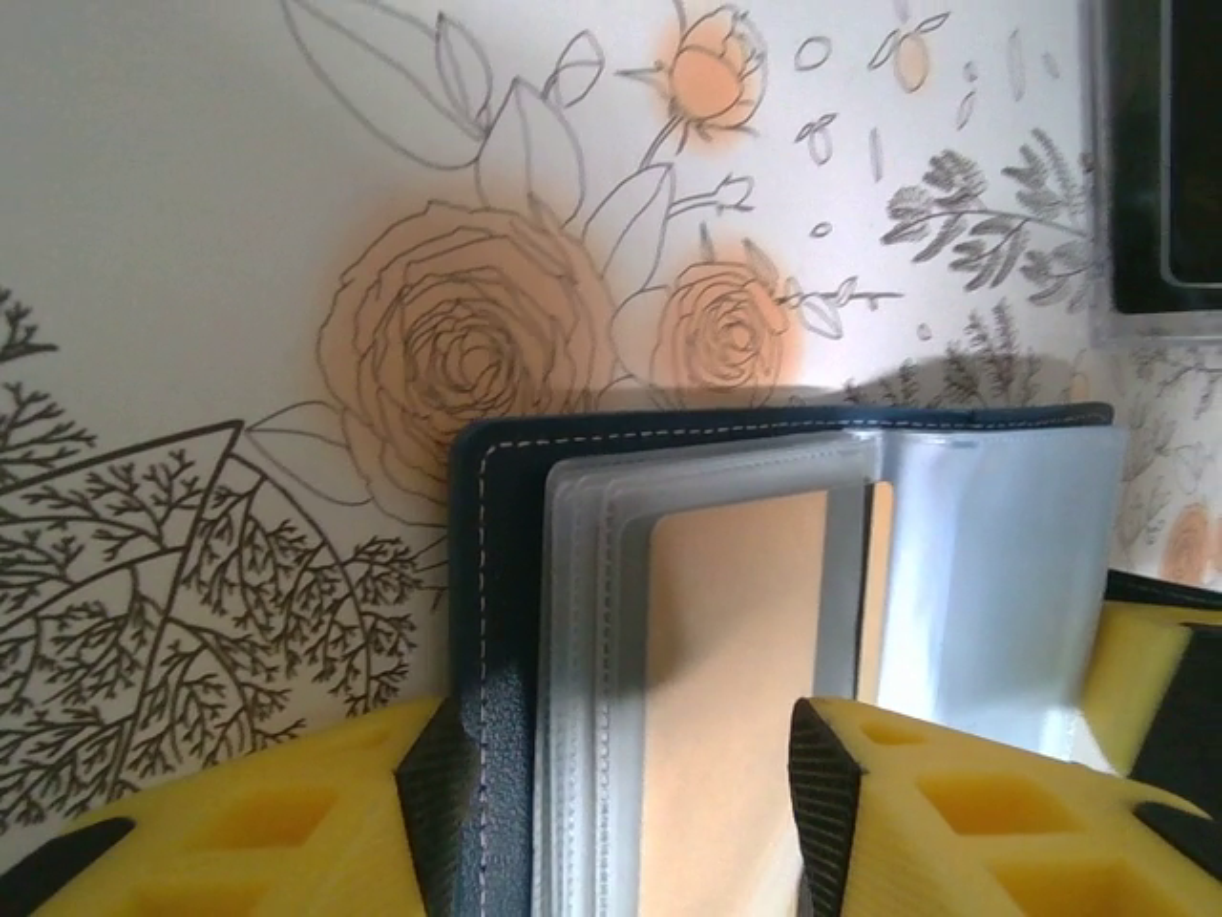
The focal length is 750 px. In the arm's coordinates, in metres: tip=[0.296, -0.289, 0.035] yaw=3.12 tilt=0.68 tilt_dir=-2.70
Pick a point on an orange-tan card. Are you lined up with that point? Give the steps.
Orange-tan card: pixel (745, 650)
Where the gripper would land if lowered vertically: (621, 725)
Gap right in the picture ~ 0.021 m
Gap up in the picture ~ 0.005 m
Picture right, in the arm's axes = (cos(yaw), sin(yaw)) = (cos(3.12), sin(3.12)) = (-1.000, 0.022)
Picture up, in the arm's axes = (-sin(yaw), cos(yaw)) = (-0.022, -1.000)
Move = gap right * picture right + gap up * picture up = 0.021 * (-1.000, 0.022) + 0.005 * (-0.022, -1.000) = (-0.021, -0.005) m
New position = tip + move = (0.296, -0.289) + (-0.021, -0.005) = (0.275, -0.294) m
Length of the move = sqrt((-0.021)**2 + (-0.005)**2) = 0.022 m
Lined up (within 0.02 m)? 0.022 >= 0.02, so no
